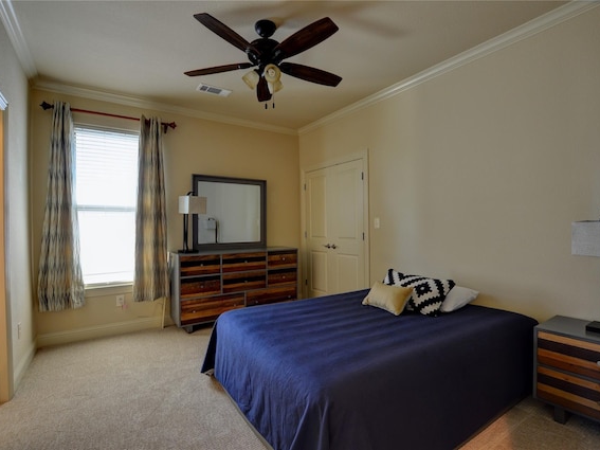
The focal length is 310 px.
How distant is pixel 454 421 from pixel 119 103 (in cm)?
431

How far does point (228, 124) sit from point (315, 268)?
2435 mm

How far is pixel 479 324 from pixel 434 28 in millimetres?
2219

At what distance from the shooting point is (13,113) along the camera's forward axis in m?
2.44

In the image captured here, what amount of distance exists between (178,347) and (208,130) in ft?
9.00

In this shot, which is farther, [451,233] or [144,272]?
[144,272]

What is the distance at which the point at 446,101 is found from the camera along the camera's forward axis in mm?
3051

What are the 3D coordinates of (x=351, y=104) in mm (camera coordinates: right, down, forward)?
(648, -1515, 3960)

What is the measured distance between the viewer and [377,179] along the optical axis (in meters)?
3.74

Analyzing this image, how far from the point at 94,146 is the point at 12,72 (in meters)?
1.12

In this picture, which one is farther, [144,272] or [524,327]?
[144,272]

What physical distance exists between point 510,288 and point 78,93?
15.3 ft

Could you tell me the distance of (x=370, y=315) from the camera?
7.96 feet

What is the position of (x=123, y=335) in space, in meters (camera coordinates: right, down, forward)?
(-2.04, 1.27, 3.57)

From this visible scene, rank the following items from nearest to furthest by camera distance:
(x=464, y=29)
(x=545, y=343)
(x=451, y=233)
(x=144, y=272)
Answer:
(x=545, y=343) → (x=464, y=29) → (x=451, y=233) → (x=144, y=272)

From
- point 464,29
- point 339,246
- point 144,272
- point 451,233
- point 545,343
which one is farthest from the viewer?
point 339,246

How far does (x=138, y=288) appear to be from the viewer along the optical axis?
358cm

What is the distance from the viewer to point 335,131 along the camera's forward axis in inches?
170

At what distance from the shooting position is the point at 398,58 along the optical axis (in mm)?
2886

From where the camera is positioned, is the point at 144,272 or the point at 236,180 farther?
the point at 236,180

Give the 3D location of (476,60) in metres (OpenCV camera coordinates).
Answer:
(1.55, -1.44, 2.80)

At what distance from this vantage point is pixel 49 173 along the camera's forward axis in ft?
10.4

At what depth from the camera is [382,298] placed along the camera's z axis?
2581 mm
